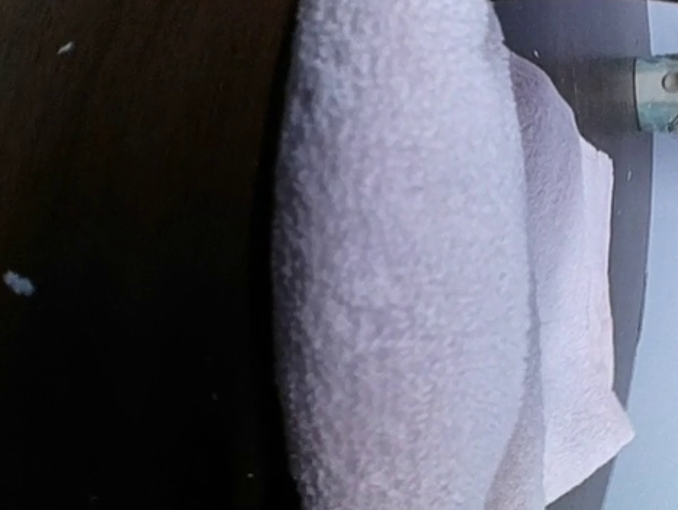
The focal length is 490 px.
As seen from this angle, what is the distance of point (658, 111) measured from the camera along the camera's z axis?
0.365 meters

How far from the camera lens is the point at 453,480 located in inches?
2.79

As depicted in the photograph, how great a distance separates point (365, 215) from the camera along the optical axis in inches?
2.80

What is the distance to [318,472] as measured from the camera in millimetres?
74

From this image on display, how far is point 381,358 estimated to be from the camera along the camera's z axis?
0.071m

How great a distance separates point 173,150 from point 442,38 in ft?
0.143

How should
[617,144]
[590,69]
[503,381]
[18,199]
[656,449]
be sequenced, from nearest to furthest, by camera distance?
[18,199], [503,381], [590,69], [617,144], [656,449]

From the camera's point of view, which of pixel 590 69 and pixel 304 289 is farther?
pixel 590 69

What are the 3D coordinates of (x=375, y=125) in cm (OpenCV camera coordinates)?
(0.5, -1.9, 7.0)

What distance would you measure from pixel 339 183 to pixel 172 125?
27 millimetres

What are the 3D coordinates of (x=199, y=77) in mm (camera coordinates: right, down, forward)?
(-23, -28, 73)

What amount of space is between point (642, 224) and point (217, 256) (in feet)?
1.575

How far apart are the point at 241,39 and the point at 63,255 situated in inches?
1.80

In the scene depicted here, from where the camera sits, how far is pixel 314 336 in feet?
0.243

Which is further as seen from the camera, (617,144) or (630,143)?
(630,143)

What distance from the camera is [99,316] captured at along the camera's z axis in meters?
0.065

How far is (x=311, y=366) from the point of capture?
0.074 metres

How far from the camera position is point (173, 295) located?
0.243 feet

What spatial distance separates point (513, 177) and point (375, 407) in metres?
0.042

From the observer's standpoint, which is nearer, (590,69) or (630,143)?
(590,69)

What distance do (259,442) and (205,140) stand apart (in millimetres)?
56

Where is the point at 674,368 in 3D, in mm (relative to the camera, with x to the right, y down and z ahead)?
(373, 132, 453)

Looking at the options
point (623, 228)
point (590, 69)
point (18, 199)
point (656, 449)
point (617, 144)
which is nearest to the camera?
point (18, 199)
